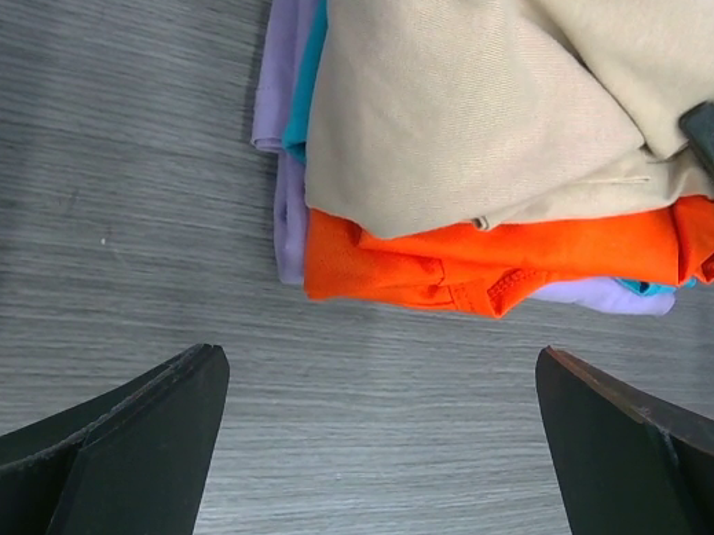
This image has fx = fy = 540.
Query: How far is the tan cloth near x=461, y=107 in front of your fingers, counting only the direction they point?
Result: 7.0 centimetres
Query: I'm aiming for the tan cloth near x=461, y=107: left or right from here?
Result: right
